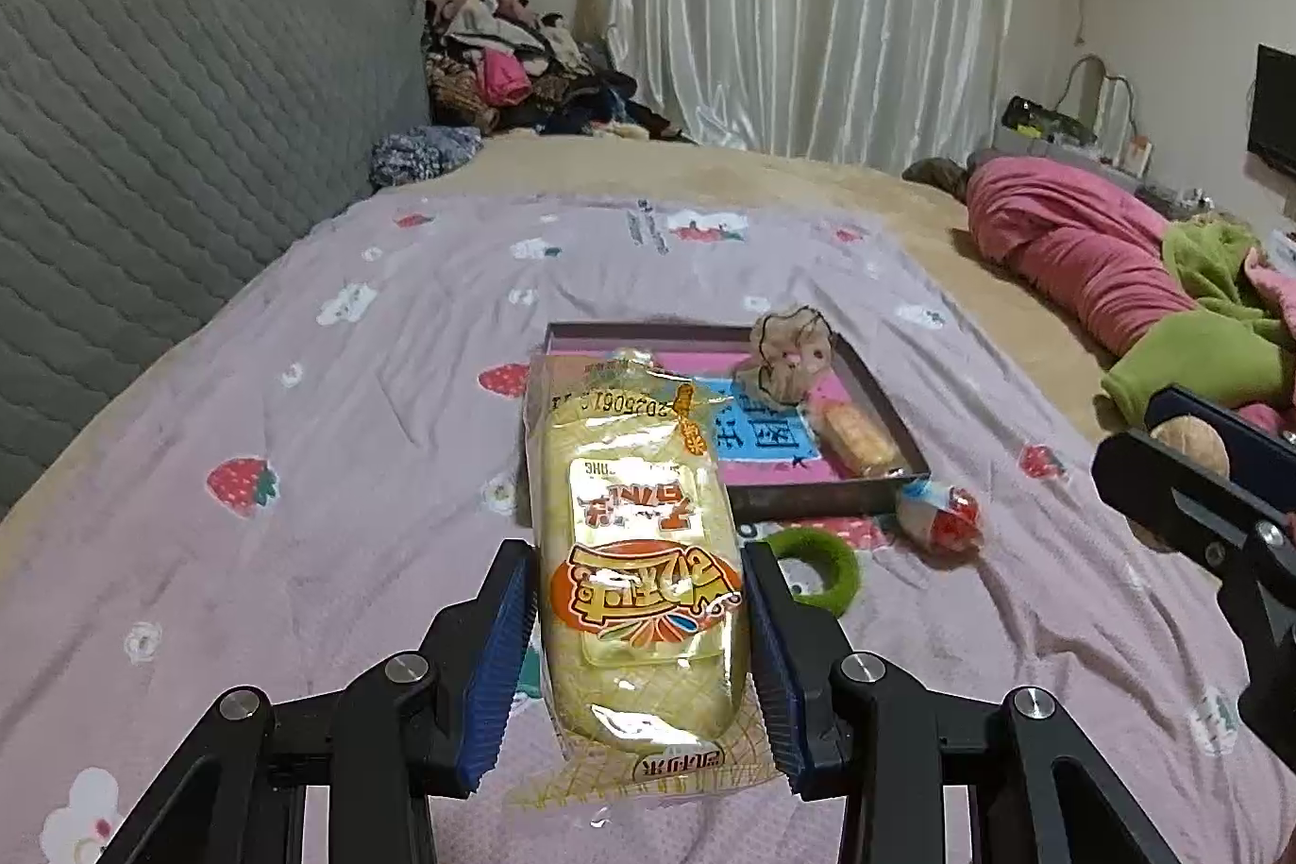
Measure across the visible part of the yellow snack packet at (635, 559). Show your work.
True size ≈ 3.9 cm
Edges: (538, 566), (739, 553)
Size in pixels = √((739 - 538)² + (566 - 553)²) = 201 px
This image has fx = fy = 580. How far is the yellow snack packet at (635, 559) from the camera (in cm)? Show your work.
Distance from the camera = focal length · true size / size in pixels = 580 · 3.9 / 201 = 11.3 cm
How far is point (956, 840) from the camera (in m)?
0.200
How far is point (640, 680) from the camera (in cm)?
9.3
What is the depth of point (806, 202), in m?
1.181
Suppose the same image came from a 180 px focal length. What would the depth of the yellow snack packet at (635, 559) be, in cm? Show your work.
Distance from the camera = focal length · true size / size in pixels = 180 · 3.9 / 201 = 3.5 cm
